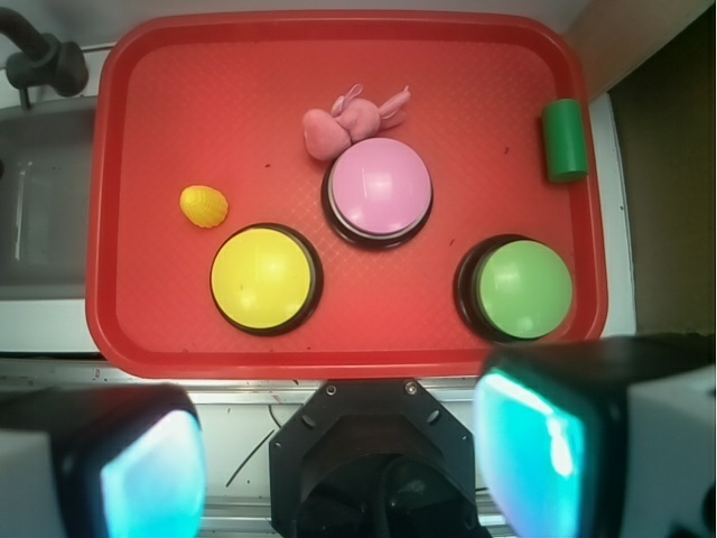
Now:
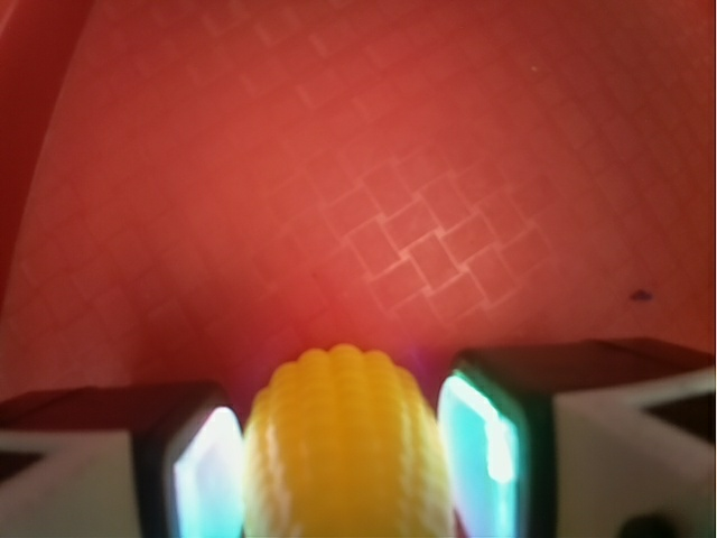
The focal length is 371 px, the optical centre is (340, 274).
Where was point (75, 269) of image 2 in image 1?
[135, 193]
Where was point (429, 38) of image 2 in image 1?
[206, 119]
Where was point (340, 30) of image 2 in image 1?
[184, 123]
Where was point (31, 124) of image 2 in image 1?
[117, 163]
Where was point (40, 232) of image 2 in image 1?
[125, 187]
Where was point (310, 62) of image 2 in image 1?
[179, 133]
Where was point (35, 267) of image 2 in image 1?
[125, 195]
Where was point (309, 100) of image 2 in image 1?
[180, 142]
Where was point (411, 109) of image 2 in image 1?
[204, 138]
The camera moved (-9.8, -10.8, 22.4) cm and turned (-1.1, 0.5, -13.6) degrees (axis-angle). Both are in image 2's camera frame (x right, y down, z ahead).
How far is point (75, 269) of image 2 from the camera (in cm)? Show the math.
Match in image 1: (135, 193)
Lens distortion: too large to triangulate
Depth by eye ≈ 6.8 cm
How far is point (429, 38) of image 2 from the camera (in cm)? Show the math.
Match in image 1: (206, 119)
Lens distortion: too large to triangulate
Depth by eye ≈ 7.4 cm
